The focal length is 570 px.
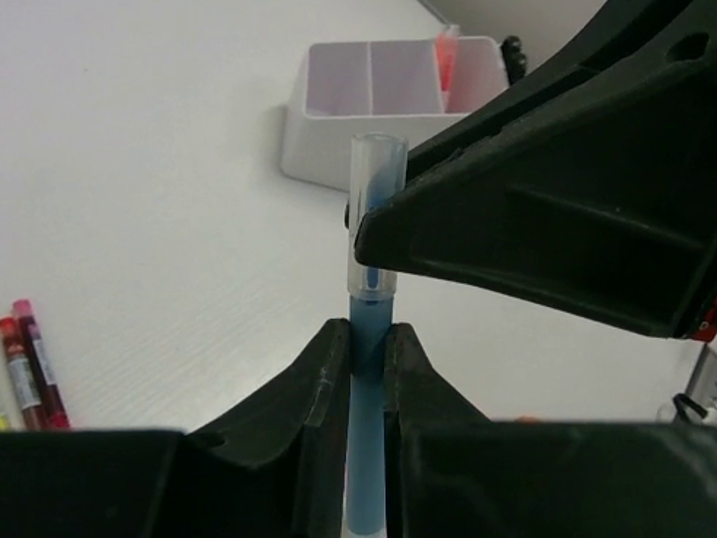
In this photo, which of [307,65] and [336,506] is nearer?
[336,506]

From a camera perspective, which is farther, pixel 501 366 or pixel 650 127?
pixel 501 366

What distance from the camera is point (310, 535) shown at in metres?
0.075

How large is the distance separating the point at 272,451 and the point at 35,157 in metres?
0.418

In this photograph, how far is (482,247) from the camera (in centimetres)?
12.8

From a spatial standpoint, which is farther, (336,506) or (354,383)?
(354,383)

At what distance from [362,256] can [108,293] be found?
0.998 feet

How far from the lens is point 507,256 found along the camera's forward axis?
0.425 ft

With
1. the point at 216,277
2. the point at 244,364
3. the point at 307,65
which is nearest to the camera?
the point at 244,364

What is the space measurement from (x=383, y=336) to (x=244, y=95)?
43.1cm

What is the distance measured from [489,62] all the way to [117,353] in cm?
35.9

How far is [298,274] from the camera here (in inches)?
17.40

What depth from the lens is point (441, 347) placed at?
45.6 cm

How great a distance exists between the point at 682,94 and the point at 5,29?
1.671 feet

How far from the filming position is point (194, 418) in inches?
14.12

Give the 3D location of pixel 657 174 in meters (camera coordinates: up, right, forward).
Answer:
(0.021, 0.068, 0.125)

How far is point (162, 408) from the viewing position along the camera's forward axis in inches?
13.98

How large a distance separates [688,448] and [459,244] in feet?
0.311

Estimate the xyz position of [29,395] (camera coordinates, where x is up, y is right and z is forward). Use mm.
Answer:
(-71, -183, 325)

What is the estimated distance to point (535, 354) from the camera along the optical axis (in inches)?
19.25

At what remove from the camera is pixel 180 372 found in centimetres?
37.0

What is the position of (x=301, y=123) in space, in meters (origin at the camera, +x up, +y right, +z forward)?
(0.111, -0.043, 0.441)

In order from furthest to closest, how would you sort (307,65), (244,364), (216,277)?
1. (307,65)
2. (216,277)
3. (244,364)
